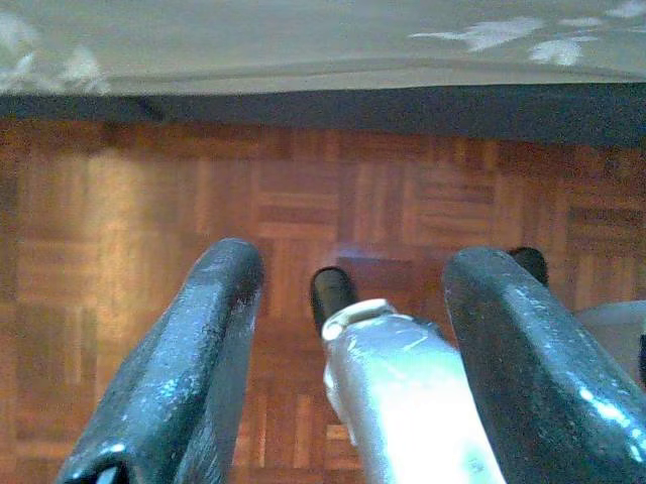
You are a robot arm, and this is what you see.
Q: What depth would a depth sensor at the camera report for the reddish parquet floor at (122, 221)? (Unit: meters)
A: 0.637 metres
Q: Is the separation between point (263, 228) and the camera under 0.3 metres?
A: no
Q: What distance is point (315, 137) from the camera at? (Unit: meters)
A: 0.647 metres
